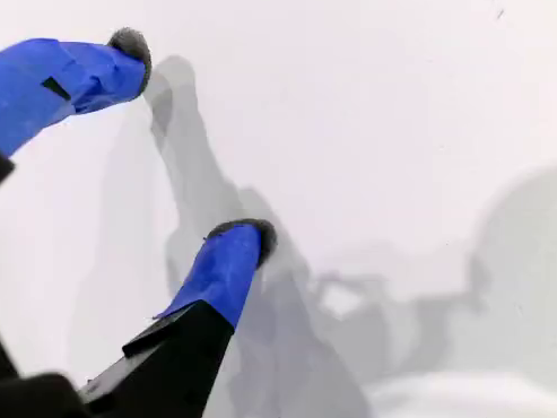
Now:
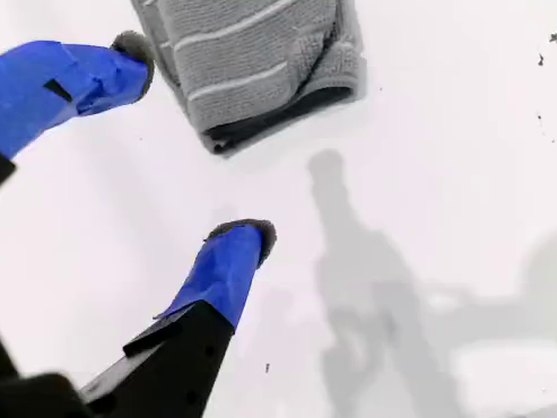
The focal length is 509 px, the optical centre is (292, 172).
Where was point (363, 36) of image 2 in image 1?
out of view
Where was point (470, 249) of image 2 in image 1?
[360, 195]
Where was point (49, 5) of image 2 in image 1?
out of view
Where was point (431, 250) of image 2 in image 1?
[302, 198]
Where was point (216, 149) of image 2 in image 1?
hidden
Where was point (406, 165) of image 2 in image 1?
[268, 64]
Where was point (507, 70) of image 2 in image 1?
out of view
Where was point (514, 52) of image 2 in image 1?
out of view
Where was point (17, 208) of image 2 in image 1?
out of view
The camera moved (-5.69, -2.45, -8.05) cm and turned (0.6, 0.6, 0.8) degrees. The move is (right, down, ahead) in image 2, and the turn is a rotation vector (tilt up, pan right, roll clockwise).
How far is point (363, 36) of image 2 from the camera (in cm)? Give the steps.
In image 1: out of view, so can't triangulate
Depth by eye ≈ 21.9 cm
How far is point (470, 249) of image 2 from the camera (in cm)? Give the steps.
In image 1: (360, 195)
Lens distortion: small
Without the rotation = (360, 195) rotated by (-0.6, -0.6, -0.8) degrees = (355, 199)
Disparity in x = 355 − 470 = -115 px
Pixels from centre = 355 − 292 = 63 px
Depth = (focal length × move right − pixels from centre × move ahead) / disparity = (509 × (-5.69) − 63 × (-8.05)) / (-115) = (-2896.21 − (-507.15)) / (-115) = -2389.06 / (-115) = 20.8 cm
